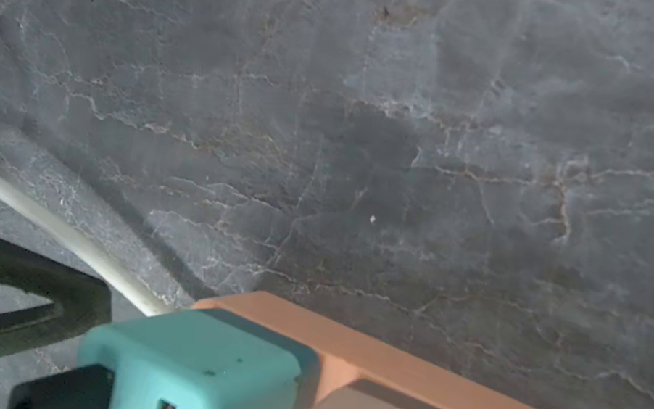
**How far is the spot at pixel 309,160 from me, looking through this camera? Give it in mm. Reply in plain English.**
From the lens, the spot at pixel 309,160 is about 171 millimetres away.

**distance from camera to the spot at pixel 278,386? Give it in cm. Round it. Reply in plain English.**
The range from the camera to the spot at pixel 278,386 is 11 centimetres.

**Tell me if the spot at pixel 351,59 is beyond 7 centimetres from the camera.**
yes

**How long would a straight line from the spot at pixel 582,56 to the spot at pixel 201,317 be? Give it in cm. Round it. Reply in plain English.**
A straight line from the spot at pixel 582,56 to the spot at pixel 201,317 would be 12 centimetres long.

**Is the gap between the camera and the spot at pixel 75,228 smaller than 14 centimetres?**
no

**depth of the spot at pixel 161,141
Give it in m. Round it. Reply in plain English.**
Relative to the camera, the spot at pixel 161,141 sits at a depth of 0.20 metres.

